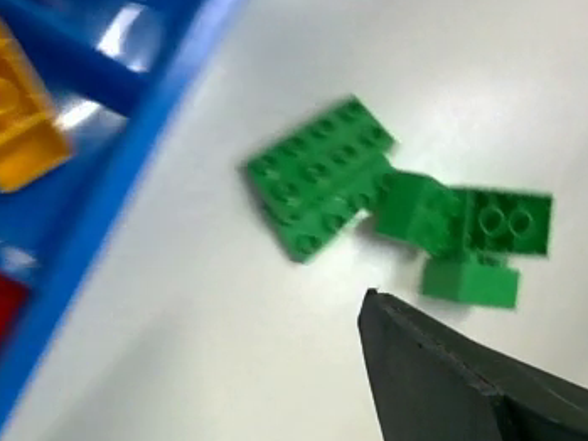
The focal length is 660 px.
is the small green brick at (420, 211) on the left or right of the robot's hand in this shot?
right
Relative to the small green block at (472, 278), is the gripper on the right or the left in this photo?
left
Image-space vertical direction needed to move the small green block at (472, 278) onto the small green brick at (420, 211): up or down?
up
